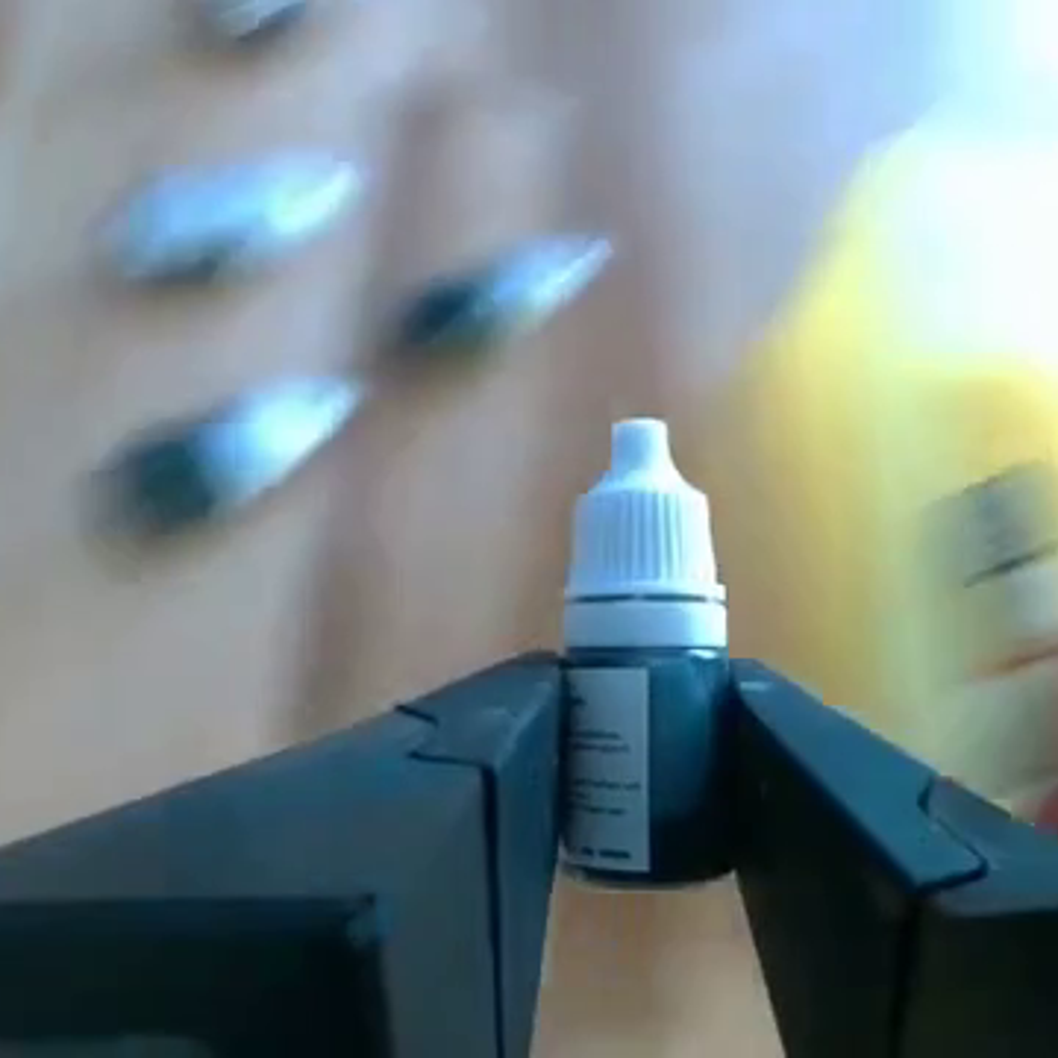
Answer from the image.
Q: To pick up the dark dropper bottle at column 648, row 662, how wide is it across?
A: 16 mm
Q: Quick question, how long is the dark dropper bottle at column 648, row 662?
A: 48 mm
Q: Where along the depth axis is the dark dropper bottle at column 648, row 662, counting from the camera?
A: 94 mm
